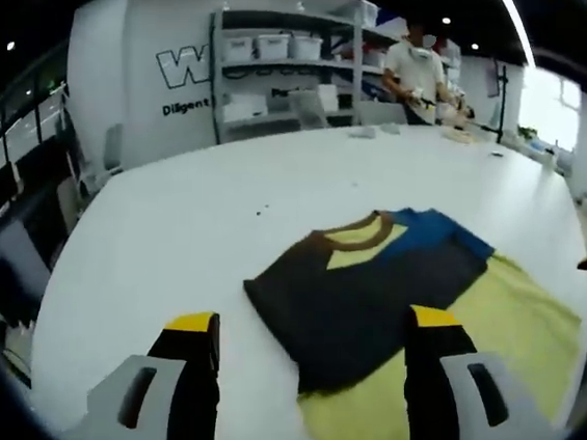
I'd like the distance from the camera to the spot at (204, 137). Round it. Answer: 221 cm
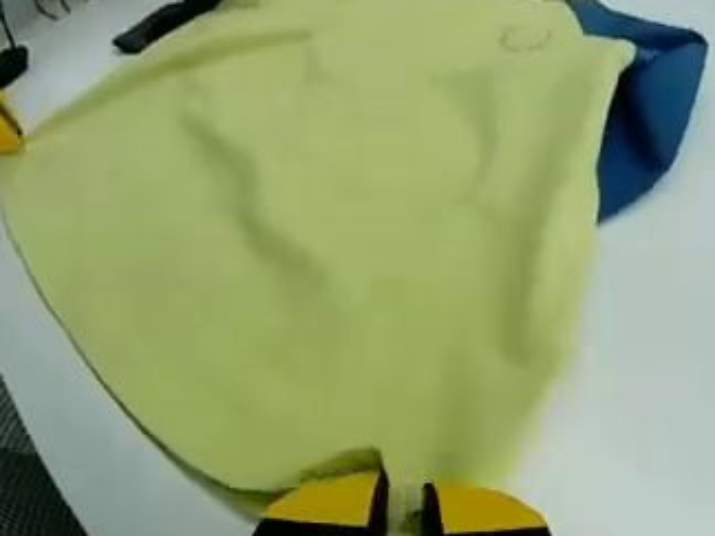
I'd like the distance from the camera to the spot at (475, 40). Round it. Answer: 27 cm
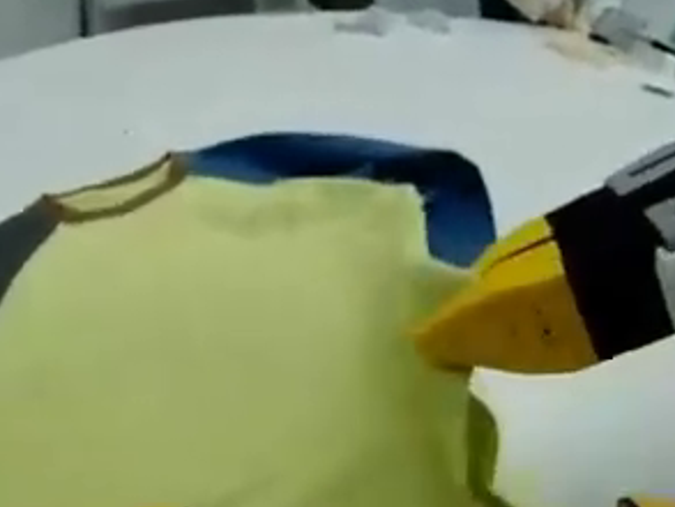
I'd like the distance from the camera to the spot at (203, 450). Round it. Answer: 20 cm
